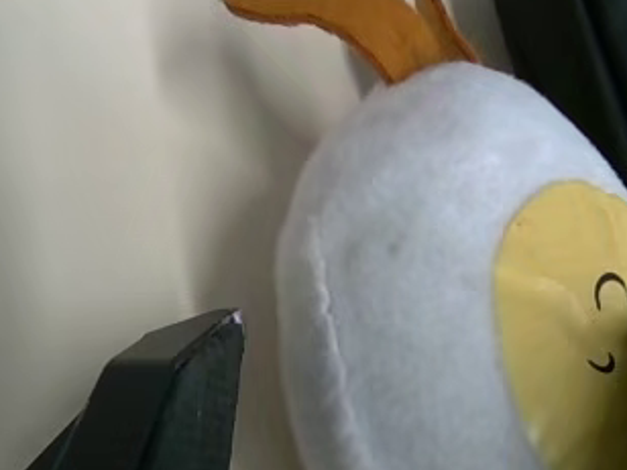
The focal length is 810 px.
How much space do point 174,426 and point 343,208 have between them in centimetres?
3.9

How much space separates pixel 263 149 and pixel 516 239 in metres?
0.053

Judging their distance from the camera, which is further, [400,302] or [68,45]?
[68,45]

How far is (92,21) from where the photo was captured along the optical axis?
137 mm

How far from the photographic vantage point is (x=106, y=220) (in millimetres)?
119

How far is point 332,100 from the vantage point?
0.148 meters

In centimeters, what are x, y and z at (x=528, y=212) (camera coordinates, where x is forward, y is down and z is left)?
(10.2, -0.3, -2.8)

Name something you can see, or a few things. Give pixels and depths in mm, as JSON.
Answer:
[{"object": "egg-shaped plush toy", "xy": [475, 440], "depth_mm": 88}]

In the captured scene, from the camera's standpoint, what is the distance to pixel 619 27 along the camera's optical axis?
0.486 feet

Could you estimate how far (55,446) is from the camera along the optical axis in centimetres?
7.1

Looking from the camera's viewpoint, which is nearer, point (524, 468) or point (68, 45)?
point (524, 468)

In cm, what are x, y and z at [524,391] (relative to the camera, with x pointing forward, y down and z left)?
(9.0, 1.8, -2.4)

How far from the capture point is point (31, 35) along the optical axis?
0.131 meters

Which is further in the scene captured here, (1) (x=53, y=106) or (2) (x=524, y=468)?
(1) (x=53, y=106)

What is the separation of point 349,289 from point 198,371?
22 millimetres

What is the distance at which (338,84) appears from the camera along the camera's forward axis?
0.151 metres

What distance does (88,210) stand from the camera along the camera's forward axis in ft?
0.389
